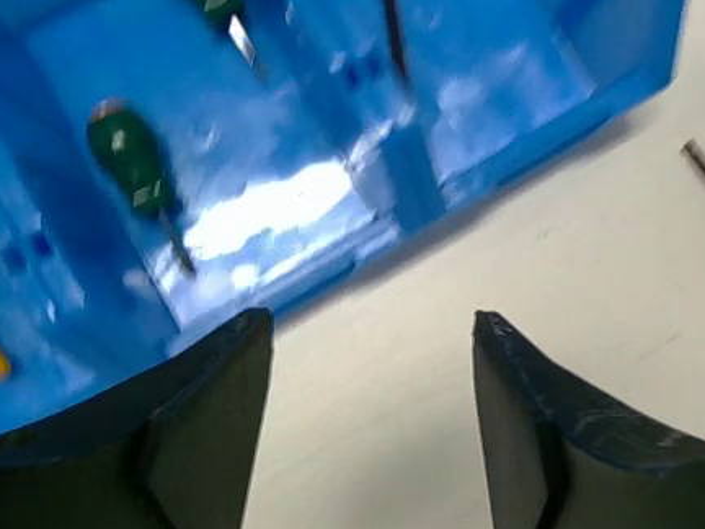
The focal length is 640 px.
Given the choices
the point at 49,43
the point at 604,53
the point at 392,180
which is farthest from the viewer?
the point at 49,43

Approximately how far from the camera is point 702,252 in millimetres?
372

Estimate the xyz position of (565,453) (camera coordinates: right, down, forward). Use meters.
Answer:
(0.023, 0.020, 0.068)

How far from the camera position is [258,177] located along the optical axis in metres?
0.37

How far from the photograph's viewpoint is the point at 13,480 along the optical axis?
0.05m

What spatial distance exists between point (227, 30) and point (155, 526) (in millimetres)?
330

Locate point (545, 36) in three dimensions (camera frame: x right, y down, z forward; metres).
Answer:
(0.117, -0.138, 0.379)

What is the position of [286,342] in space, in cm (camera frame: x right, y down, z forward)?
(-3.7, 4.4, 36.5)

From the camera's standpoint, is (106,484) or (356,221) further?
(356,221)

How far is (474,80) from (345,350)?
0.18 m

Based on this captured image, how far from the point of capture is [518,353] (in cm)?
11.0

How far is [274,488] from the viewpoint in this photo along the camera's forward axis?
0.36 m

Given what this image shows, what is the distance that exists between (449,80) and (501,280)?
0.12 meters

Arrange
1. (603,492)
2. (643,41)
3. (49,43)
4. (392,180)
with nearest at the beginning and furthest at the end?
(603,492), (392,180), (643,41), (49,43)

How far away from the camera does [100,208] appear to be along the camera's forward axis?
13.66 inches

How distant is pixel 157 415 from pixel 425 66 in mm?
328

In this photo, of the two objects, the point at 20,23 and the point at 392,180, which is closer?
the point at 392,180

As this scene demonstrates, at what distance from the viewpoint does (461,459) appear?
1.183ft

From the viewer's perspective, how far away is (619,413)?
8.4cm

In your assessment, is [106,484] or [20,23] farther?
[20,23]

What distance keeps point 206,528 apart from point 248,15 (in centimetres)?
33.3

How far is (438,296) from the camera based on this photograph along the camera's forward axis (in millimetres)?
368

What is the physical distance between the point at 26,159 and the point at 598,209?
300 mm
